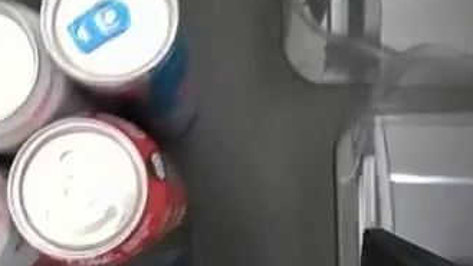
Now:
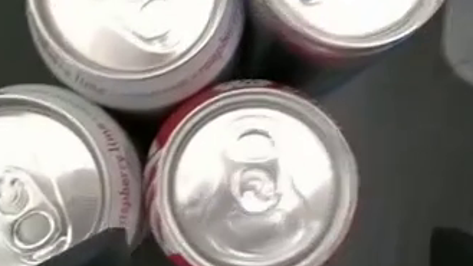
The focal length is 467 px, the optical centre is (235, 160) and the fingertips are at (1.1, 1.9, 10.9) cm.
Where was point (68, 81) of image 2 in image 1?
out of view
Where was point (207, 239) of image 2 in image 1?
[54, 232]
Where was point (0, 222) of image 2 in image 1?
out of view
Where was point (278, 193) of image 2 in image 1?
[94, 191]
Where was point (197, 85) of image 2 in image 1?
[36, 124]
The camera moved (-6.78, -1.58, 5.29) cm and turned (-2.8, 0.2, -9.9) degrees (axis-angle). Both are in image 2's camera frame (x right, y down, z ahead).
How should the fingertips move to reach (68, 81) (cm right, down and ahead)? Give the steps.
Match in image 1: out of view, so can't triangulate
Depth ≈ 13.4 cm
Right of the camera = (x − centre x) × depth / focal length = (68 − 235) × 13.4 / 467 = -4.8 cm
Down from the camera = (y − centre y) × depth / focal length = (81 − 160) × 13.4 / 467 = -2.3 cm
From the fingertips = (right, down, depth) − fingertips = (-4.8, -2.3, 13.4) − (1.1, 1.9, 10.9) = (-5.9, -4.2, 2.5) cm
Would the fingertips close on that exact spot? no
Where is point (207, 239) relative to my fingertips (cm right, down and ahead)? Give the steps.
Match in image 1: (54, 232)
Lens distortion: small
Corrected for the turn = (54, 232) rotated by (2.8, -0.2, 9.9) degrees = (45, 177)
Shift in x = 45 − 207 = -162 px
Pixels from centre = 45 − 235 = -190 px
Depth = (focal length × move right − pixels from centre × move ahead) / shift = (467 × (-6.78) − (-190) × 5.29) / (-162) = (-3166.26 − (-1005.1)) / (-162) = -2161.16 / (-162) = 13.3 cm
Right of the camera = (x − centre x) × depth / focal length = (207 − 235) × 13.3 / 467 = -0.8 cm
Down from the camera = (y − centre y) × depth / focal length = (239 − 160) × 13.3 / 467 = 2.2 cm
From the fingertips = (right, down, depth) − fingertips = (-0.8, 2.2, 13.3) − (1.1, 1.9, 10.9) = (-1.9, 0.3, 2.4) cm
Would the fingertips close on that exact spot? no
